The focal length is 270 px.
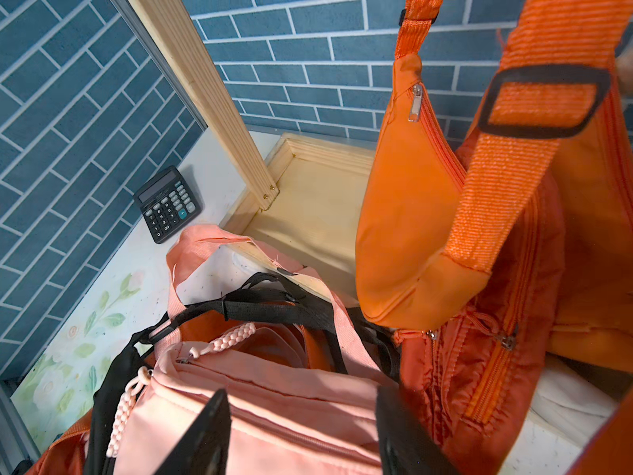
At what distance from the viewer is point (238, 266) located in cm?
46.8

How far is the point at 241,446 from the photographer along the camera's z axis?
195mm

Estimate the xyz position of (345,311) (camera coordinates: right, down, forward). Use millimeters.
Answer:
(33, 80, 310)

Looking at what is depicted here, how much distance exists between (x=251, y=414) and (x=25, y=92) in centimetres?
61.9

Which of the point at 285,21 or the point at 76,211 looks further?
the point at 76,211

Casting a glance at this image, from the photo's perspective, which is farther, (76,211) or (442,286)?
(76,211)

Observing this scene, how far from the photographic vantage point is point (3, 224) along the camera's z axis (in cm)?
44.1

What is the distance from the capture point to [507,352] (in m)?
0.227

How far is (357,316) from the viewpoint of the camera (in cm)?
32.0

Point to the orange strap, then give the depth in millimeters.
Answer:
[507, 172], 115 millimeters

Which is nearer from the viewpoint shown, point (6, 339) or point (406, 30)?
point (406, 30)

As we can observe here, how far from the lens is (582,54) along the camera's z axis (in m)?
0.090

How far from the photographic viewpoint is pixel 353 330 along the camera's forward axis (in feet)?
0.979

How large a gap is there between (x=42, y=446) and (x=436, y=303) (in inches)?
25.51

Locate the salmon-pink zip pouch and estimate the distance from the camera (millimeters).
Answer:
[261, 402], 218 millimeters

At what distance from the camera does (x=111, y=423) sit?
220 mm

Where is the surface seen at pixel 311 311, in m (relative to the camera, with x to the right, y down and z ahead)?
(-0.008, 0.092, 0.351)

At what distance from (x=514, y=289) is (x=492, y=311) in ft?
0.082

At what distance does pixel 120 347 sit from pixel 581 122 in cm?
61.1
